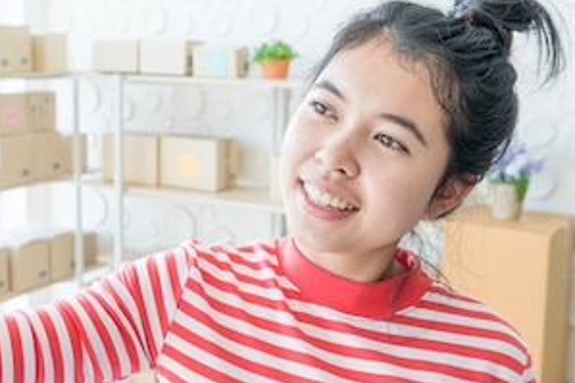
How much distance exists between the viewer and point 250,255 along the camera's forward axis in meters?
0.99

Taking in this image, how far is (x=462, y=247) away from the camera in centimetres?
223

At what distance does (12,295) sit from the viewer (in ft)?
8.95

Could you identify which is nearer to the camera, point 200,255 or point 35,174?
point 200,255

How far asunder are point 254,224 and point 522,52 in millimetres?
1154

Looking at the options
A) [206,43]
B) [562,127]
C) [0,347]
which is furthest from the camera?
[206,43]

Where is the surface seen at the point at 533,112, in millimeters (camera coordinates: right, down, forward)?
(740, -246, 2428)

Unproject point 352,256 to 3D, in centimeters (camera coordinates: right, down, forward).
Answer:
(7, 7, 89)

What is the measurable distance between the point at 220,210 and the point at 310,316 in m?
2.14

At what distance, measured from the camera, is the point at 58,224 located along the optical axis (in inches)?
132

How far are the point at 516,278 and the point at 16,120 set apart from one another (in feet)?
5.82

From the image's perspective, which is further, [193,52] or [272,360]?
[193,52]

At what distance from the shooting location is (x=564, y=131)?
2.41 metres

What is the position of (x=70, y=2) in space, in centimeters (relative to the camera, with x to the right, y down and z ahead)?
(-94, -82, 315)

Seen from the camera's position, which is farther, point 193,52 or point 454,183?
point 193,52

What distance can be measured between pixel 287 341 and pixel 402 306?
0.45ft

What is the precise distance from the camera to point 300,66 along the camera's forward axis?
2726mm

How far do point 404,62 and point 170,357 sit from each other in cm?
43

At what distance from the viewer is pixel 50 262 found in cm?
293

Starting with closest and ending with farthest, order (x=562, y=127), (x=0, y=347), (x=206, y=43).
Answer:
(x=0, y=347) → (x=562, y=127) → (x=206, y=43)

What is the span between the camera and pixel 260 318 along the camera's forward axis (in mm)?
884

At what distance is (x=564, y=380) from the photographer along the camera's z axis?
98.5 inches

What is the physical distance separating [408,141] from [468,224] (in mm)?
1490
